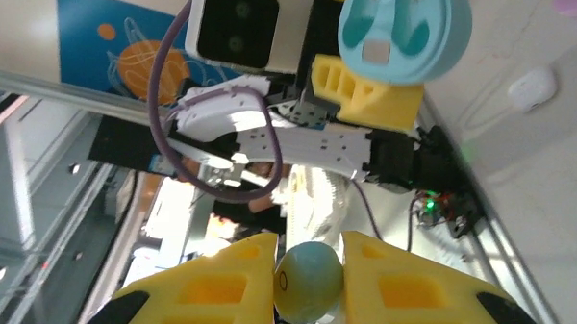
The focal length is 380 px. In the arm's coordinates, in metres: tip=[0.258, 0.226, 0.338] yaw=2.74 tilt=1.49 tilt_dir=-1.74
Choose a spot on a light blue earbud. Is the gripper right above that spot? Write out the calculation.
Light blue earbud: pixel (308, 280)
Where the gripper would land: right of the picture
Gap right in the picture ≈ 0.010 m, after correcting for the viewing angle (in raw pixels, the point is left of the landing spot)
Gap up in the picture ≈ -0.012 m
Picture right, in the arm's axes = (cos(yaw), sin(yaw)) = (cos(2.74), sin(2.74)) = (-0.920, 0.391)
Picture up, in the arm's axes = (-sin(yaw), cos(yaw)) = (-0.391, -0.920)
Move = gap right × picture right + gap up × picture up = 0.010 × (-0.920, 0.391) + (-0.012) × (-0.391, -0.920) = (-0.005, 0.015) m
Target = tip + move = (0.258, 0.226) + (-0.005, 0.015) = (0.253, 0.241) m
Distance to move = √((-0.005)² + 0.015²) = 0.016 m
Lined up (within 0.02 m)? 0.016 < 0.02, so yes
